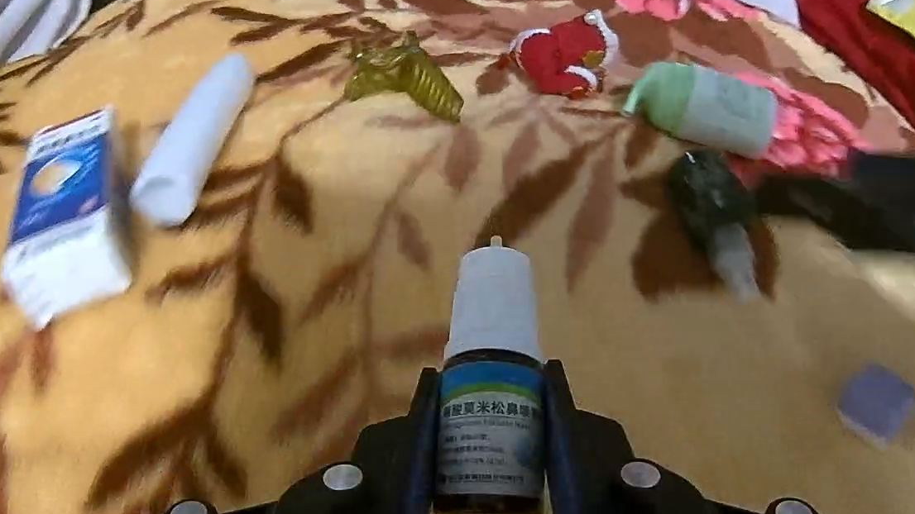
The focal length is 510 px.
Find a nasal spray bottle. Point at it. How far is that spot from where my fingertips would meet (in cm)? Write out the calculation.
Where the fingertips would meet: pixel (492, 392), depth ≈ 13.1 cm
Nasal spray bottle: pixel (491, 385), depth ≈ 10.3 cm
Ahead = object depth − fingertip depth = 10.3 − 13.1 = -2.8 cm
Right of the fingertips ≈ 0.0 cm
Down from the fingertips ≈ -0.9 cm
Distance = √(ahead² + right² + down²) = √((-2.8)² + 0.0² + (-0.9)²) = 2.9 cm
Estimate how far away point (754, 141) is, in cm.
26.9
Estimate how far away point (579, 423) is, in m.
0.095
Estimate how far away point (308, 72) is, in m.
0.289
